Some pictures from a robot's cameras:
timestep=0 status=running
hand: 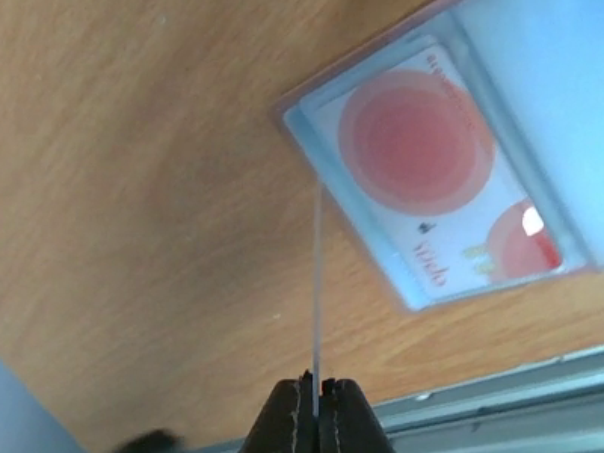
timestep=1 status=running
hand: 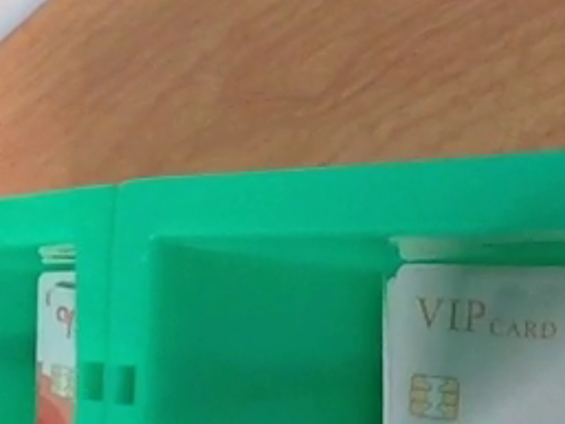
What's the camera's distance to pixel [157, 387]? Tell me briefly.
In camera coordinates, pixel [157, 387] has a depth of 5.8 inches.
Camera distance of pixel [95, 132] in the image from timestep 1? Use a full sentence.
The range from the camera to pixel [95, 132] in the image from timestep 1 is 11.2 inches.
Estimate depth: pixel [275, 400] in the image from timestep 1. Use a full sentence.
Pixel [275, 400] in the image from timestep 1 appears at a camera distance of 6.7 inches.
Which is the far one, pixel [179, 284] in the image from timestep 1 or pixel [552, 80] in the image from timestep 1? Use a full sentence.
As for pixel [179, 284] in the image from timestep 1 and pixel [552, 80] in the image from timestep 1, the farther away is pixel [552, 80] in the image from timestep 1.
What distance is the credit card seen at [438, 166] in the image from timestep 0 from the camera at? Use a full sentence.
From the look of it, the credit card seen at [438, 166] in the image from timestep 0 is 7.8 inches from the camera.
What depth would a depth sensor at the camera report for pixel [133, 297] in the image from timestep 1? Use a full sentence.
The z-distance from the camera to pixel [133, 297] in the image from timestep 1 is 5.9 inches.
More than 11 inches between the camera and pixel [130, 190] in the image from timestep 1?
nope
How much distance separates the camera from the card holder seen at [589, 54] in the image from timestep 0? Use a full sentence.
The z-distance from the camera to the card holder seen at [589, 54] in the image from timestep 0 is 6.1 inches.
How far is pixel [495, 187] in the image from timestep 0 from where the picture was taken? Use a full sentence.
Relative to the camera, pixel [495, 187] in the image from timestep 0 sits at a depth of 7.5 inches.
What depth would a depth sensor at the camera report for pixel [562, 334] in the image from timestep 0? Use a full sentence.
The depth of pixel [562, 334] in the image from timestep 0 is 8.8 inches.
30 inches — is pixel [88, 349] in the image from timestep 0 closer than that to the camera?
yep
